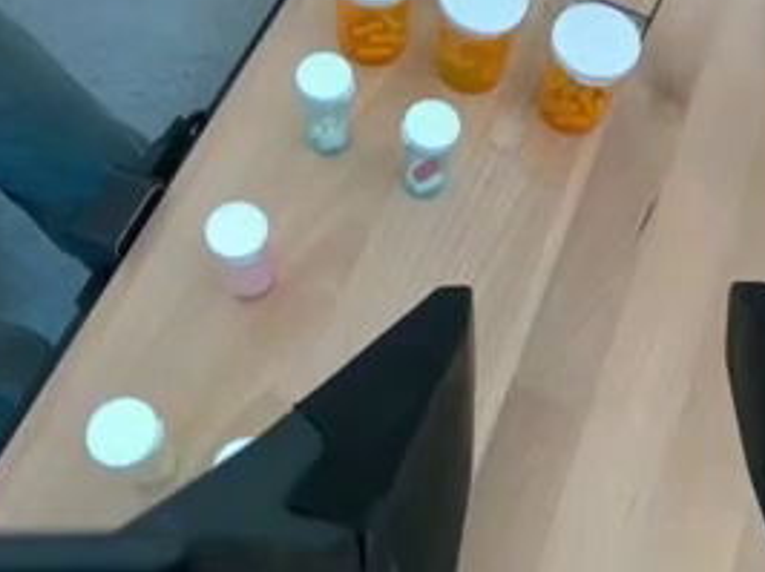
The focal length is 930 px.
After turning the picture upside down, would the white cap at column 593, row 30 end up nearer the top edge than the small bottle at column 237, row 225?
Answer:
No.
If the photo were cut vertically halfway between the white cap at column 593, row 30 and the small bottle at column 237, row 225, would the white cap at column 593, row 30 be on the left or right piece?
Answer:
Right.
Looking at the front of a transparency of this image, is the small bottle at column 237, row 225 on the right or left of the white cap at column 593, row 30?
Answer:
Left.
If the photo were read like a map with north at the top, which of the white cap at column 593, row 30 or the small bottle at column 237, row 225 would be further north?
Answer:
The white cap.
